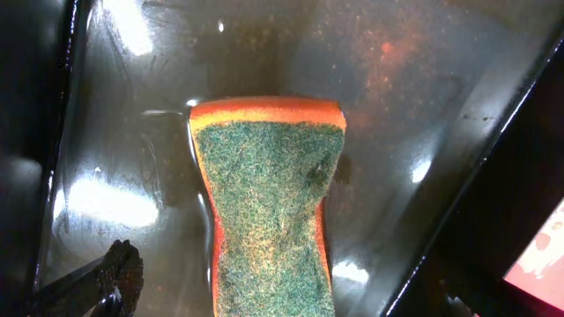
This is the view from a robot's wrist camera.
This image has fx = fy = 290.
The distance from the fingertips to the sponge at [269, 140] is 40 millimeters.
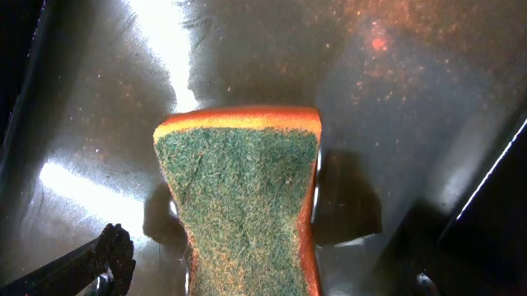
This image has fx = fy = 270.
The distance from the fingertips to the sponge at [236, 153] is 34 millimeters.
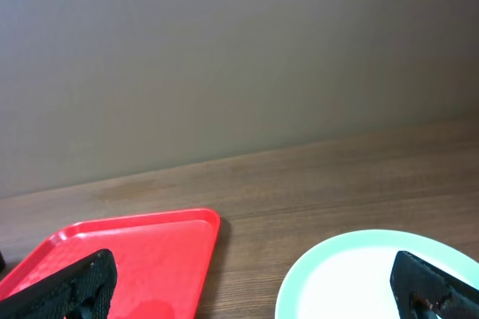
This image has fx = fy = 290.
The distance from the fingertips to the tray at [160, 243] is 356 millimeters.
